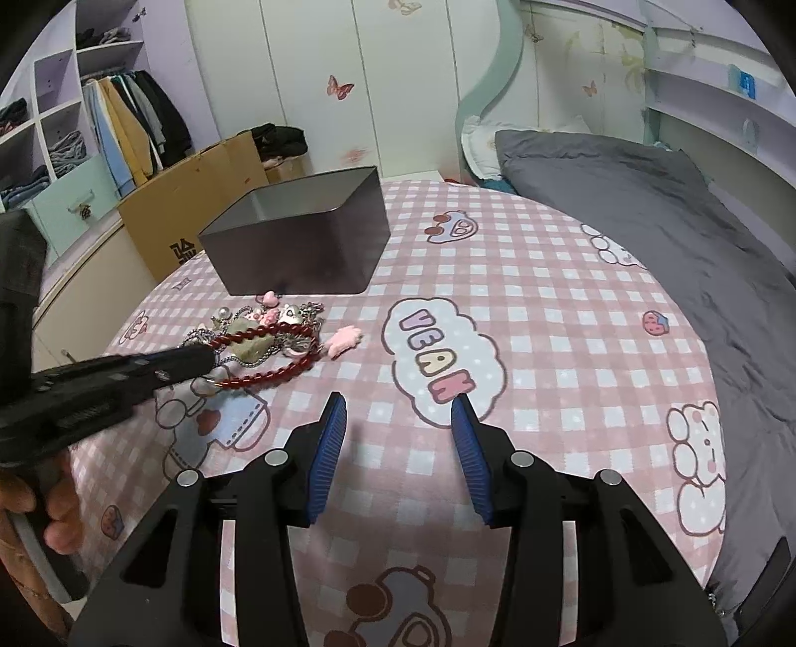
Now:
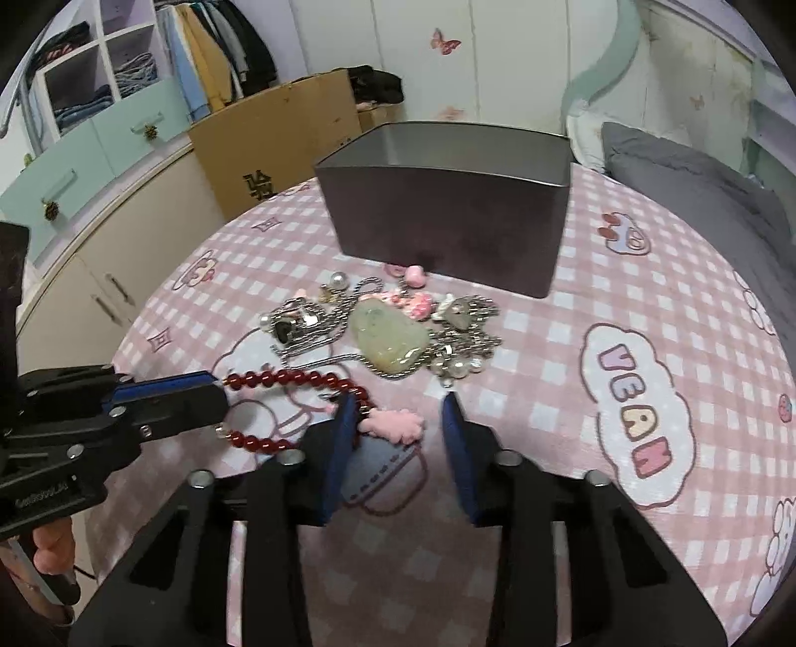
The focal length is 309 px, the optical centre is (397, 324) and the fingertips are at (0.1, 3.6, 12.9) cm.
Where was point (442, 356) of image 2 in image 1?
[283, 345]
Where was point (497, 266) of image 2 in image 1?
[325, 279]
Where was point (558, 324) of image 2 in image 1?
[369, 307]
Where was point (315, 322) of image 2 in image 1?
[208, 342]
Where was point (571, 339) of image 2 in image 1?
[378, 316]
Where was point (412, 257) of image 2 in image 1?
[270, 286]
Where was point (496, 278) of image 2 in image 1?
[326, 288]
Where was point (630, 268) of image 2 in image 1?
[447, 251]
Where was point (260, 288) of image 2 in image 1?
[177, 330]
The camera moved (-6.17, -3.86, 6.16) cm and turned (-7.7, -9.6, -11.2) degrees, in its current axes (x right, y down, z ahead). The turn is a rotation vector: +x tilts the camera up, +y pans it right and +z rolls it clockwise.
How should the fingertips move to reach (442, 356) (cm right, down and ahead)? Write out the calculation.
Match in image 1: (283, 345)
Lens distortion: too large to triangulate
Depth ≈ 14.0 cm
Right of the camera = (x − centre x) × depth / focal length = (442 − 397) × 14.0 / 309 = 2.0 cm
Down from the camera = (y − centre y) × depth / focal length = (356 − 324) × 14.0 / 309 = 1.4 cm
From the fingertips = (right, down, depth) − fingertips = (2.0, 1.4, 14.0) − (0.1, 3.6, 12.9) = (1.9, -2.2, 1.1) cm
Is that point where the fingertips would close? no
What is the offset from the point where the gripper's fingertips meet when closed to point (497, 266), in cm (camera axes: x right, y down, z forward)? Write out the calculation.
Match in image 1: (325, 279)
Lens distortion: too large to triangulate
Depth ≈ 15.3 cm
Right of the camera ≈ 5.2 cm
Down from the camera ≈ -3.1 cm
From the fingertips = (right, down, depth) − fingertips = (5.2, -3.1, 15.3) − (0.1, 3.6, 12.9) = (5.1, -6.7, 2.4) cm
Is that point where the fingertips would close? no
